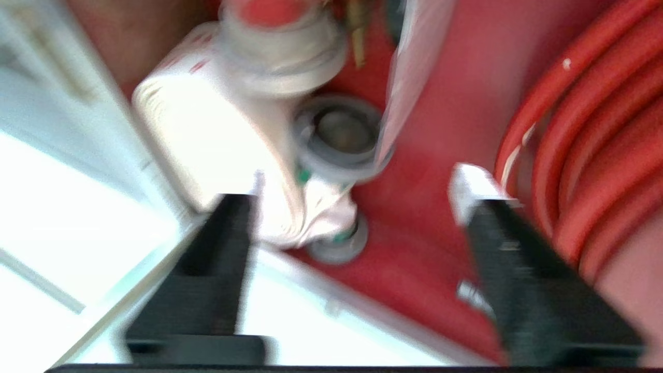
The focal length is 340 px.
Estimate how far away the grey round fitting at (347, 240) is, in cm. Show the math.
Real size ≈ 9.7 cm
Opposite edges: (316, 260), (368, 228)
Size in the image = √((368 - 316)² + (260 - 228)²) = 61 px
Distance = focal length · real size / size in the image = 340 · 9.7 / 61 = 54.1 cm
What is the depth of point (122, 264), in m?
0.537
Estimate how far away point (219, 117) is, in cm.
31.5
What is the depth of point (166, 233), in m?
0.503
